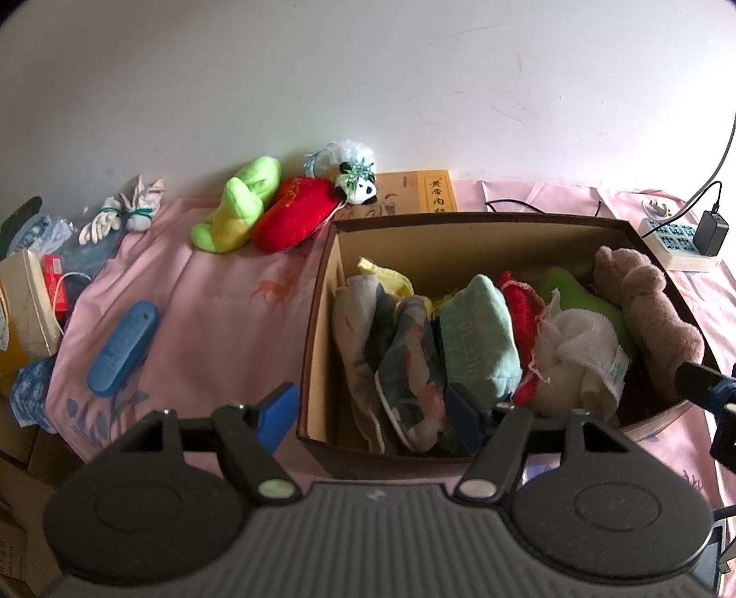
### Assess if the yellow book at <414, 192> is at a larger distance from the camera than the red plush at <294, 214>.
Yep

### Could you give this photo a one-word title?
Clutter

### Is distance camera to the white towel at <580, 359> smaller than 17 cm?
Nope

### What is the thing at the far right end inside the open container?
It is a fuzzy, pinkish-brown stuffed toy.

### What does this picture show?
A black robotic gripper is in front of an open cardboard box of cloth items and soft toys on a pink-covered surface, with more toys and odds and ends around it.

